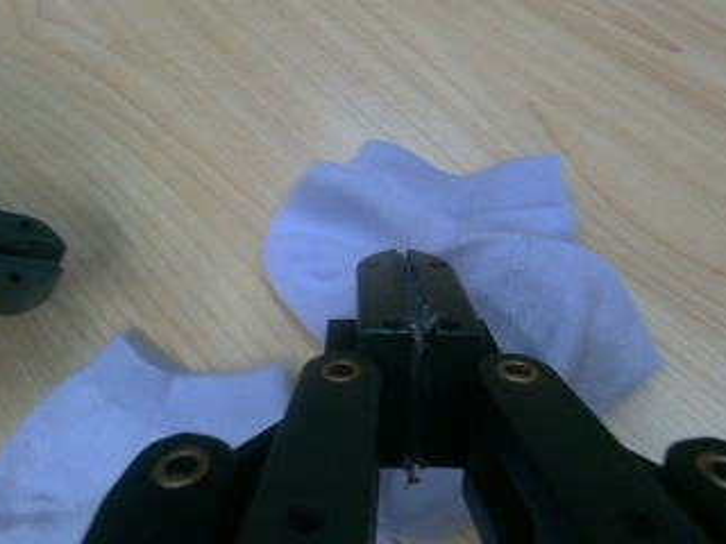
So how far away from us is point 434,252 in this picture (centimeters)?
approx. 14.7cm
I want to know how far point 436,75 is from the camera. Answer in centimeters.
approx. 19.1cm
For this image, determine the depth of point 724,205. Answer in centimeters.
approx. 16.6cm
